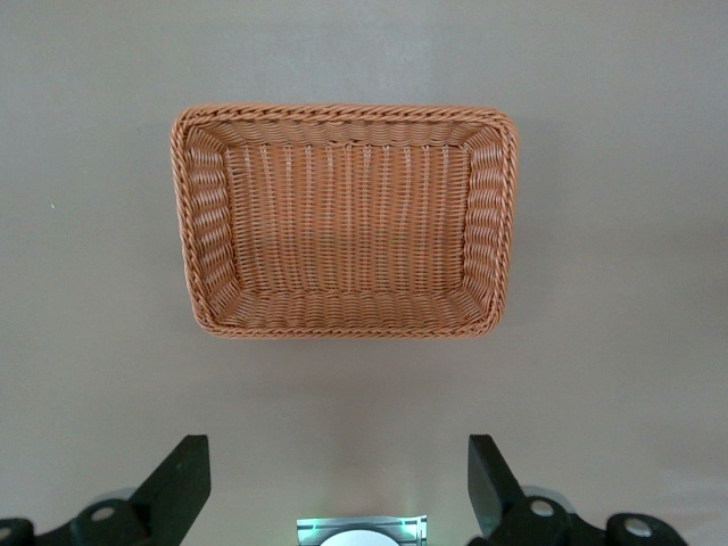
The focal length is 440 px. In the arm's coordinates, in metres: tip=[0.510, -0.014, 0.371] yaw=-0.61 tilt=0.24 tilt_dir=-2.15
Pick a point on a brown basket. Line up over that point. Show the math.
Brown basket: at (345, 221)
Spot straight below the gripper: (355, 228)
Gap right in the picture ~ -0.011 m
Gap up in the picture ~ 0.008 m
Picture right, in the arm's axes = (cos(yaw), sin(yaw)) = (cos(-0.61), sin(-0.61)) = (0.820, -0.573)
Picture up, in the arm's axes = (-sin(yaw), cos(yaw)) = (0.573, 0.820)
Move = gap right * picture right + gap up * picture up = -0.011 * (0.820, -0.573) + 0.008 * (0.573, 0.820) = (-0.004, 0.013) m
Goal = tip + move = (0.510, -0.014) + (-0.004, 0.013) = (0.506, -0.001) m
Distance to move = sqrt((-0.004)**2 + 0.013**2) = 0.014 m
Lined up already (within 0.02 m)? 0.014 < 0.02, so yes
